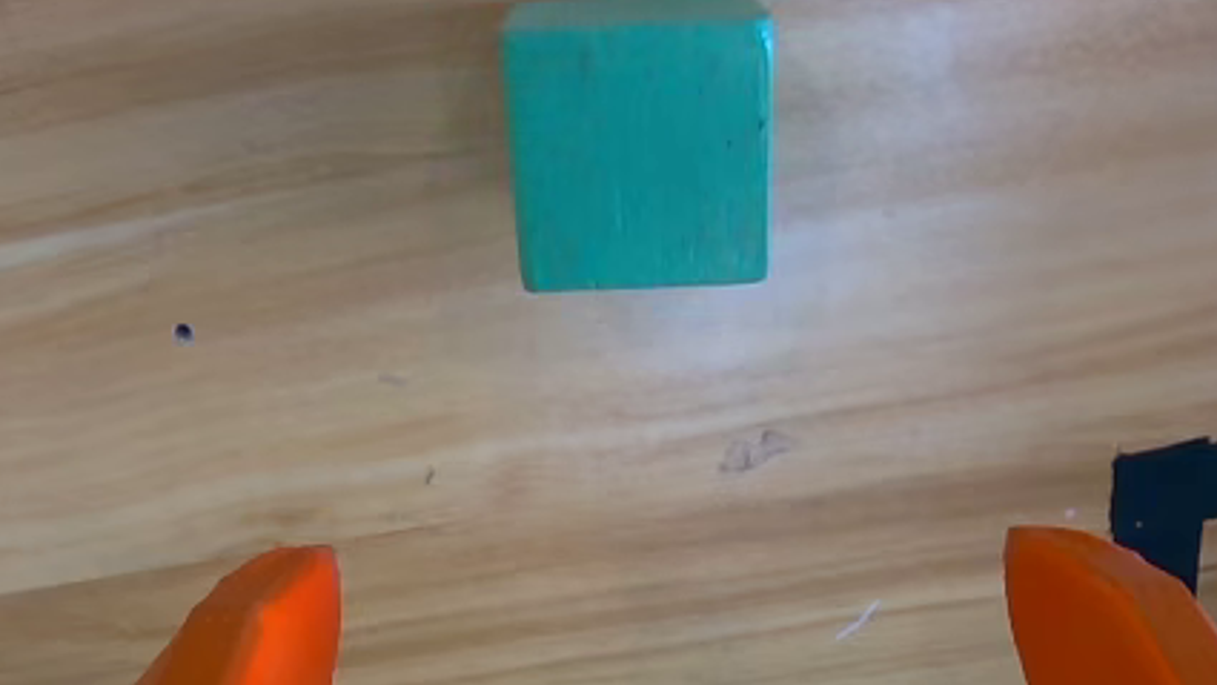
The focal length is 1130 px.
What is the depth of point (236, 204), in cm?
21.7
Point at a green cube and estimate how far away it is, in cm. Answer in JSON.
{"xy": [637, 93], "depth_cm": 16.7}
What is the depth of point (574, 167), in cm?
17.2
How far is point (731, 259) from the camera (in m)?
0.180
